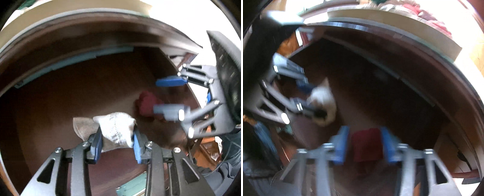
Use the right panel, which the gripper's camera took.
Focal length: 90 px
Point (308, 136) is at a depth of 155 millimeters.
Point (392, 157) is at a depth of 60 millimeters.
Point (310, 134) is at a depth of 157 millimeters.
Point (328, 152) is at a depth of 65 millimeters.
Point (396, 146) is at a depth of 71 millimeters.
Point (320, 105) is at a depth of 142 millimeters.
